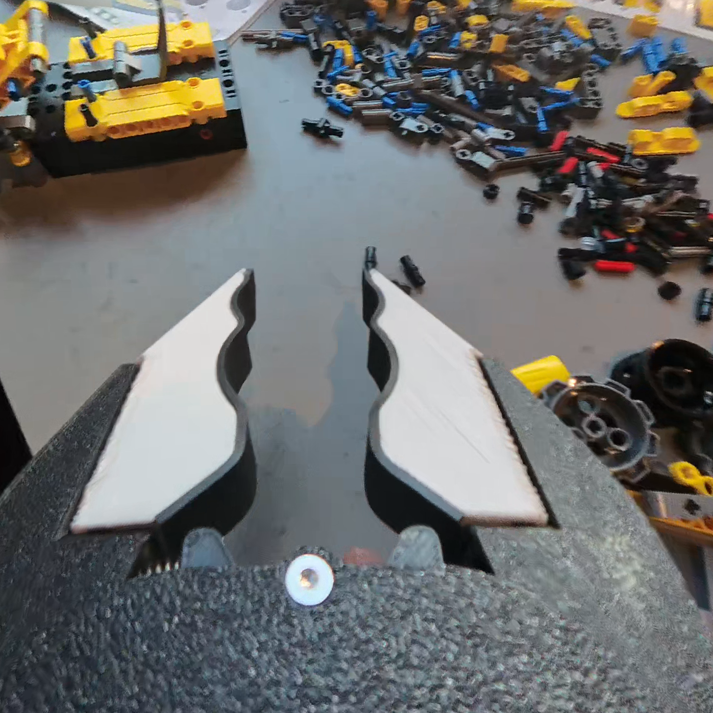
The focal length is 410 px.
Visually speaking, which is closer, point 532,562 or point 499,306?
point 532,562

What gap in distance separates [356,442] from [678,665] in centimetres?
11.7

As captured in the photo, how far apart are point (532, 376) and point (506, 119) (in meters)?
0.150

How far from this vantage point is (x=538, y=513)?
0.229 ft

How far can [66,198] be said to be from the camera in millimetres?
189

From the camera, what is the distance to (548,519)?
69 millimetres

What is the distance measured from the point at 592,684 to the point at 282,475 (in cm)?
12.2

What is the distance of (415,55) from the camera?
24.3 cm

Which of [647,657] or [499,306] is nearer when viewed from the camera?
[647,657]

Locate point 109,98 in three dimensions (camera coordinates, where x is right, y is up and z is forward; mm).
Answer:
(-117, 123, 173)

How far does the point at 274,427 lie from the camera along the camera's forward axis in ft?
0.540

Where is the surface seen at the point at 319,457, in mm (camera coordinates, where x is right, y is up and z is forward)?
(-15, -38, 163)

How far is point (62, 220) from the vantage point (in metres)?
0.185

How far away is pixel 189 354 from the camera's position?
0.303 feet

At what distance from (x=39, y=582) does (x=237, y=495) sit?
0.094ft

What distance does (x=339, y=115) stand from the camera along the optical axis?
0.225 metres

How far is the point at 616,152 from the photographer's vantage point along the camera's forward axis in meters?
0.225

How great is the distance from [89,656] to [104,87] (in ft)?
0.748

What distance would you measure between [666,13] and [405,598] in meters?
0.399

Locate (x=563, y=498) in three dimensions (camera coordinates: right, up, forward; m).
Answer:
(0.033, -0.022, 0.072)
